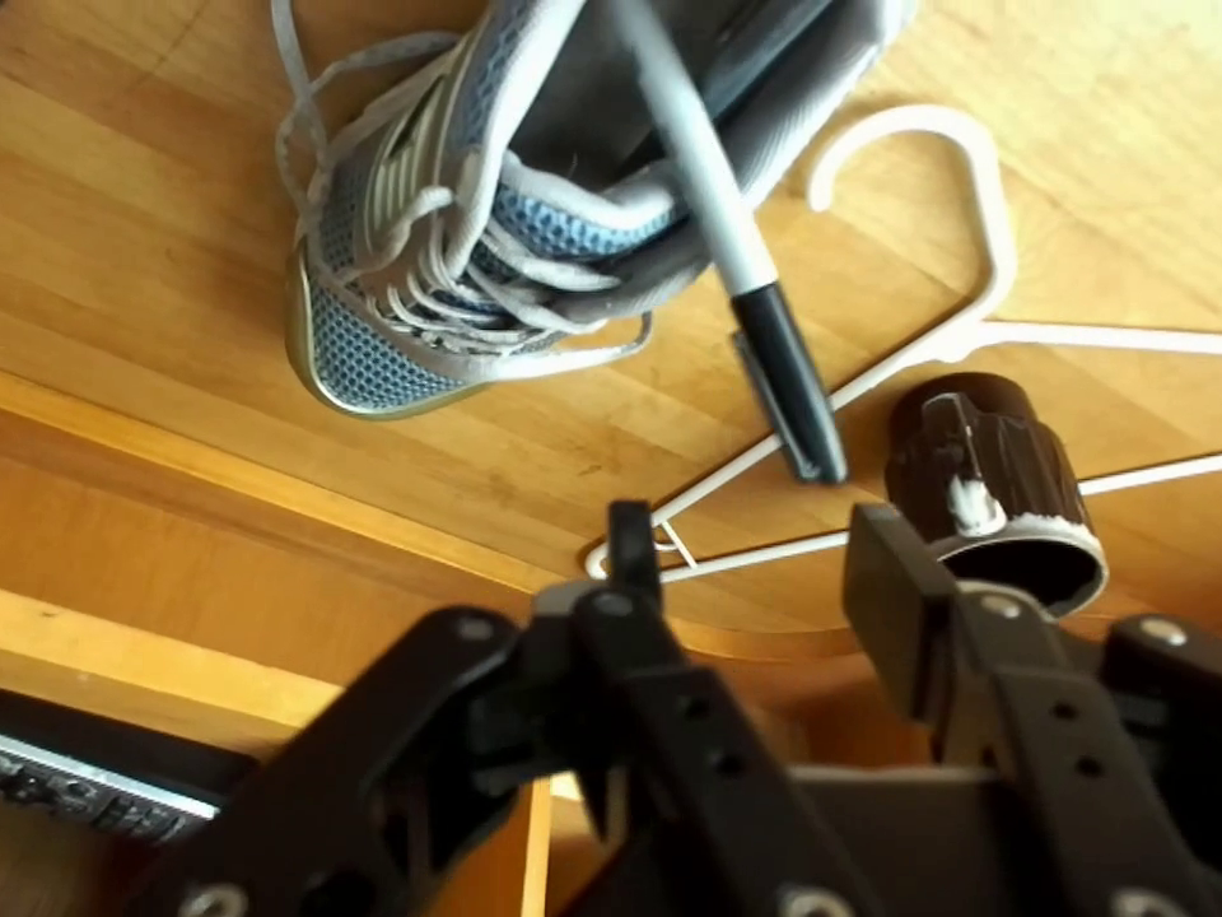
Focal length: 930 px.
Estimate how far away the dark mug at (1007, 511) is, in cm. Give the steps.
Real size ~ 10.7 cm
Edge pixels: (913, 388), (1080, 608)
Size in the image = sqrt((1080 - 913)**2 + (608 - 388)**2) = 276 px
Distance = focal length * real size / size in the image = 930 * 10.7 / 276 = 36.1 cm
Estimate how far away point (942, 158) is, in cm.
31.2
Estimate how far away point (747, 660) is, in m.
0.560
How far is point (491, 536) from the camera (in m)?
0.504
